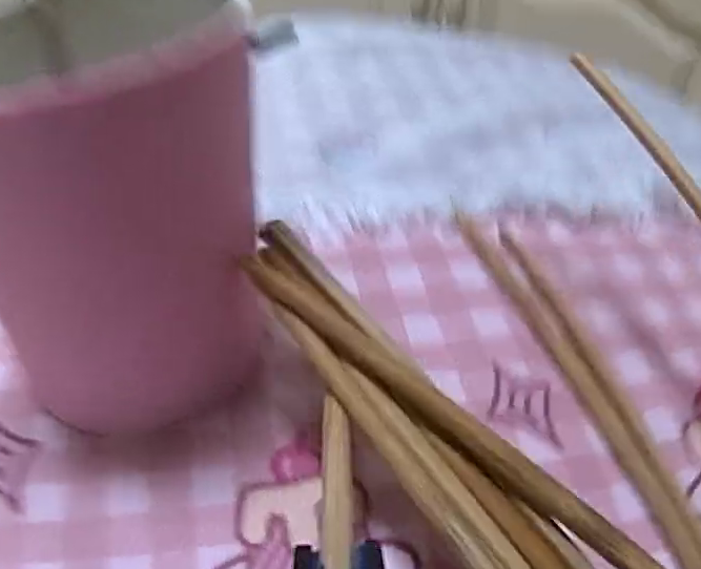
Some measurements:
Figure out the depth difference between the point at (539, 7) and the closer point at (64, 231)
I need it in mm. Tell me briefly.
617 mm, approximately.

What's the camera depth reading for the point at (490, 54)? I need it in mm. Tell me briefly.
385 mm from the camera.

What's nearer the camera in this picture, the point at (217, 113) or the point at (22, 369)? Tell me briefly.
Looks like the point at (217, 113).

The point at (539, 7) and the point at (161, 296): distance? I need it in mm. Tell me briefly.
About 749 mm, straight-line.

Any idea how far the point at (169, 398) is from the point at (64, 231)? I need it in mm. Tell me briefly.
That's roughly 63 mm.

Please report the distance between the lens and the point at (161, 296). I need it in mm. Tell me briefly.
The point at (161, 296) sits about 147 mm away.

